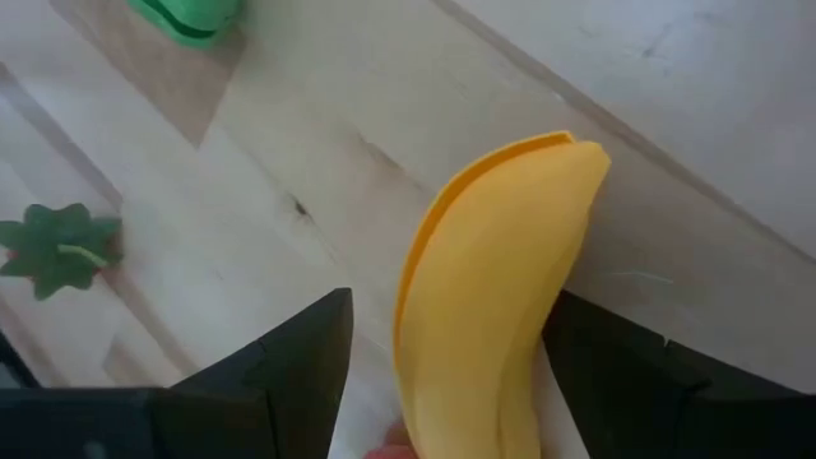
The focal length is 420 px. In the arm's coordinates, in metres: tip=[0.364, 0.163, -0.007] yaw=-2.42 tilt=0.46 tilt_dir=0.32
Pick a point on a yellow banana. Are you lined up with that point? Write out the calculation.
Yellow banana: pixel (491, 293)
Where the gripper would land: (449, 302)
Error right in the image ≈ 0.015 m
Error up in the image ≈ 0.009 m
Image right, in the arm's axes = (cos(yaw), sin(yaw)) = (cos(-2.42), sin(-2.42)) = (-0.751, -0.661)
Image up, in the arm's axes = (-sin(yaw), cos(yaw)) = (0.661, -0.751)
Move = error right × image right + error up × image up = 0.015 × (-0.751, -0.661) + 0.009 × (0.661, -0.751) = (-0.005, -0.017) m
New position = tip + move = (0.364, 0.163) + (-0.005, -0.017) = (0.359, 0.146) m
Length of the move = √((-0.005)² + (-0.017)²) = 0.018 m
Lined up (within 0.02 m)? 0.018 < 0.02, so yes
